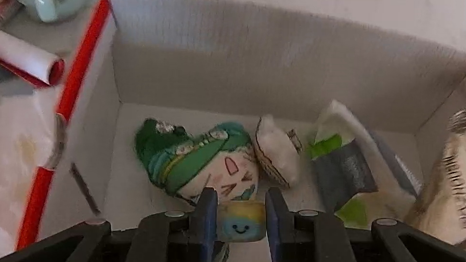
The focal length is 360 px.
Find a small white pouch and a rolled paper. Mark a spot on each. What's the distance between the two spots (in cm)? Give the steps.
Small white pouch: at (278, 161), depth ≈ 24.1 cm
Rolled paper: at (4, 45), depth ≈ 27.5 cm
Gap in the image plane ≈ 25.9 cm
Depth gap = 27.5 - 24.1 = 3.4 cm
Distance = √(gap in the image plane² + depth gap²) = √(25.9² + 3.4²) = 26.1 cm
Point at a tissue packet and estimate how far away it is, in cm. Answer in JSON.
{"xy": [341, 156], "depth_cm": 25.0}
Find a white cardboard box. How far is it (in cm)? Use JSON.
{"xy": [268, 35], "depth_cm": 23.5}
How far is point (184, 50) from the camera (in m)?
0.245
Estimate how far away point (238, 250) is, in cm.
23.6
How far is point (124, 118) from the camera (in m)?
0.279
